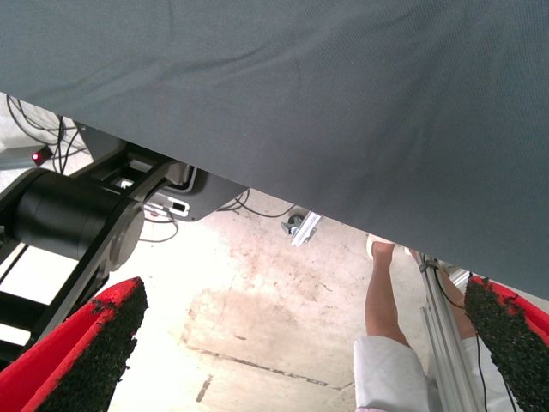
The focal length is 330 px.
(1) Depth estimate for point column 479, row 333, please. Give it in centimetres. Round it.
Solution: 9 centimetres
(2) the depth at point column 214, row 314 (centimetres)? Round it.
Solution: 204 centimetres
(3) Which has the larger distance to the camera, point column 395, row 39 or point column 325, row 156?
Solution: point column 325, row 156
(4) How much deeper does point column 356, row 290 sit in the image than point column 503, row 205 (centimetres)? Round it.
Solution: 152 centimetres
(5) How far is point column 356, row 290 away from point column 479, row 333 (centimetres)? Round it.
Solution: 173 centimetres
